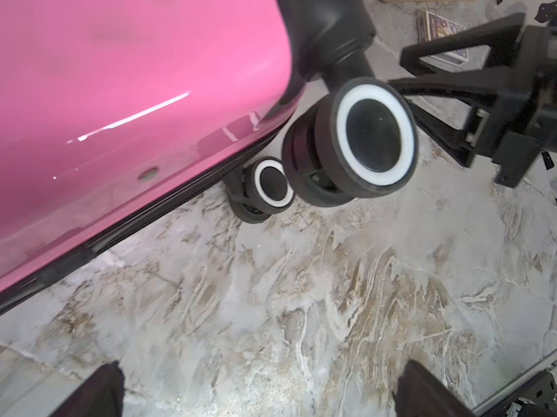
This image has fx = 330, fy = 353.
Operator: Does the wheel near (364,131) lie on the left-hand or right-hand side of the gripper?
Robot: Hmm, right.
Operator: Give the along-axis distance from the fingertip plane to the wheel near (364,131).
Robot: 9.3 centimetres along the approach axis.
